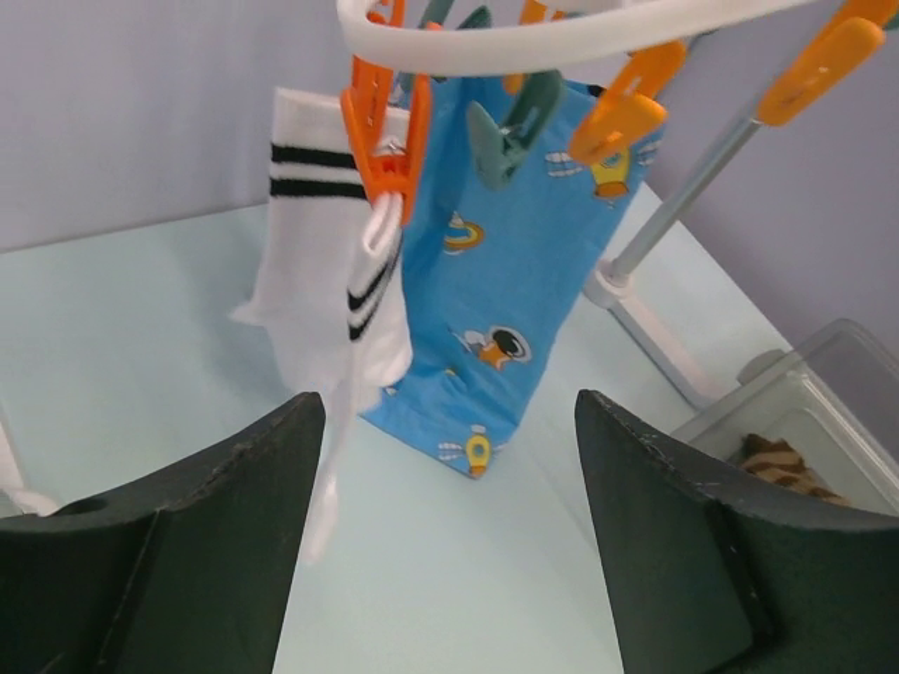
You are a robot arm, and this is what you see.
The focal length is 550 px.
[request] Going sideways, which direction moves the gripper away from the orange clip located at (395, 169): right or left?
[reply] right
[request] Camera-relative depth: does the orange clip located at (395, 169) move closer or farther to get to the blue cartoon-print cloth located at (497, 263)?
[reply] farther
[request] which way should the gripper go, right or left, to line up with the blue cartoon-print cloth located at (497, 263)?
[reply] right
